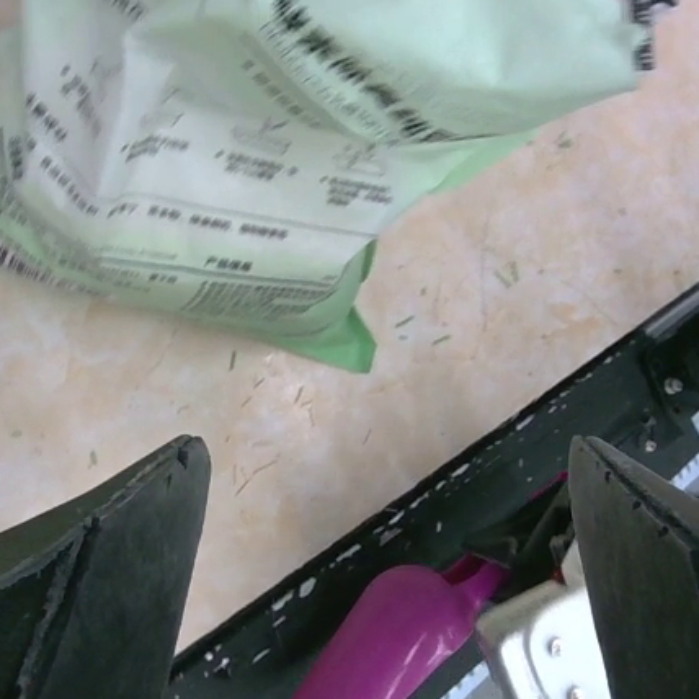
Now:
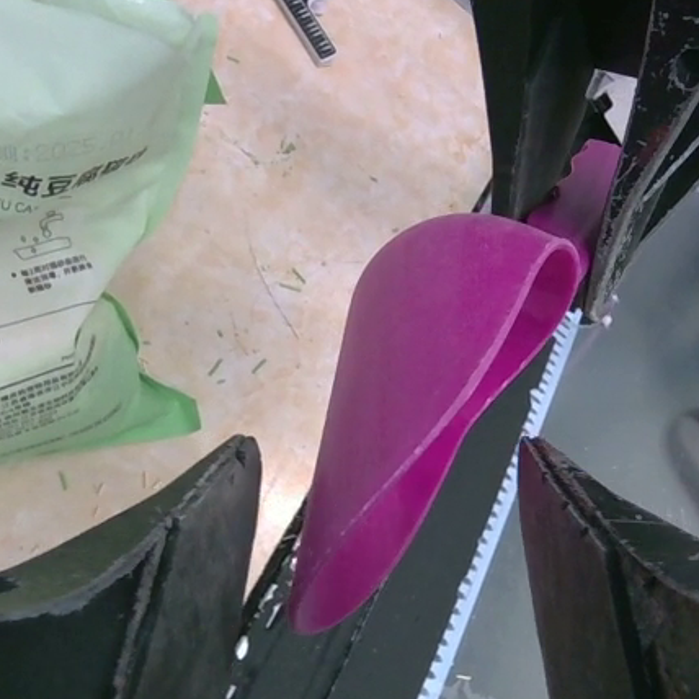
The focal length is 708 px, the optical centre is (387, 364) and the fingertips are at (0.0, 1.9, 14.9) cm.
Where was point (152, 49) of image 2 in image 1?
[614, 76]
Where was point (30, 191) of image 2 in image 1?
[410, 131]
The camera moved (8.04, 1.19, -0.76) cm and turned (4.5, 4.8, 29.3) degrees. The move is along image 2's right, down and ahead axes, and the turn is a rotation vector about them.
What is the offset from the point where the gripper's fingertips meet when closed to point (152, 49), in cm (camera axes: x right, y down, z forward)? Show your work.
Same point in image 1: (614, 76)
Lens distortion: small
Corrected for the turn = (614, 76) rotated by (-4.5, -4.8, -29.3) degrees = (399, 85)
Shift in x = 399 − 152 = 247 px
Pixels from centre = 399 − 387 = 12 px
Depth = (focal length × move right − pixels from centre × move ahead) ÷ shift = (708 × 8.04 − 12 × (-0.76)) ÷ 247 = (5692.32 − (-9.12)) ÷ 247 = 5701.44 ÷ 247 = 23.1 cm
Right of the camera = (x − centre x) × depth ÷ focal length = (152 − 387) × 23.1 ÷ 708 = -7.7 cm
Down from the camera = (y − centre y) × depth ÷ focal length = (49 − 364) × 23.1 ÷ 708 = -10.3 cm
From the fingertips = (right, down, depth) − fingertips = (-7.7, -10.3, 23.1) − (0.0, 1.9, 14.9) = (-7.7, -12.2, 8.2) cm
Between the fingers? no
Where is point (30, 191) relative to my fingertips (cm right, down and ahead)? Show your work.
Same point in image 1: (410, 131)
Lens distortion: small
Corrected for the turn = (410, 131) rotated by (-4.5, -4.8, -29.3) degrees = (252, 220)
Shift in x = 252 − 30 = 222 px
Pixels from centre = 252 − 387 = -135 px
Depth = (focal length × move right − pixels from centre × move ahead) ÷ shift = (708 × 8.04 − (-135) × (-0.76)) ÷ 222 = (5692.32 − 102.6) ÷ 222 = 5589.72 ÷ 222 = 25.2 cm
Right of the camera = (x − centre x) × depth ÷ focal length = (30 − 387) × 25.2 ÷ 708 = -12.7 cm
Down from the camera = (y − centre y) × depth ÷ focal length = (191 − 364) × 25.2 ÷ 708 = -6.2 cm
From the fingertips = (right, down, depth) − fingertips = (-12.7, -6.2, 25.2) − (0.0, 1.9, 14.9) = (-12.7, -8.1, 10.3) cm
Between the fingers? no
